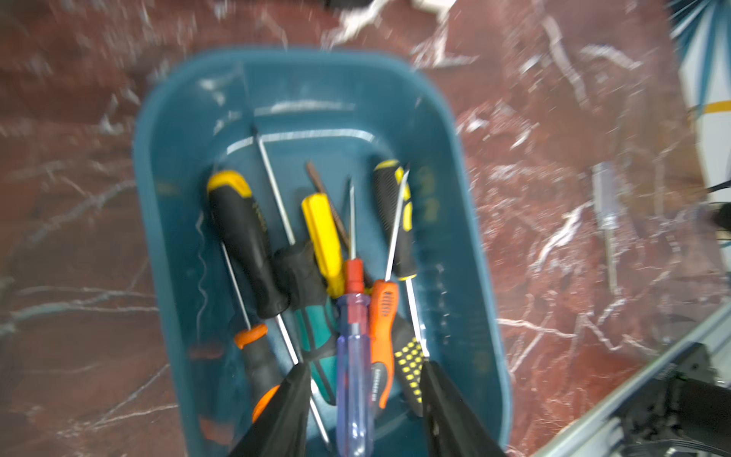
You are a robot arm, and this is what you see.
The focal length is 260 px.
**Camera frame question: should the TCP go up or down to point at the yellow handle at pixel (316,205)? Answer in a sentence.**
To aim directly at the yellow handle at pixel (316,205), the end effector must shift, in its own camera frame, up.

**distance from camera to the yellow handle at pixel (316,205) (cm)? Roughly is fine. Answer in a sentence.**
The yellow handle at pixel (316,205) appears at a camera distance of 17 cm.

**Left or right: which way must the jaws travel to line up with the orange-handled screwdriver at pixel (384,297)? Answer in a sentence.**
With the gripper as reference, the orange-handled screwdriver at pixel (384,297) sits to the right.

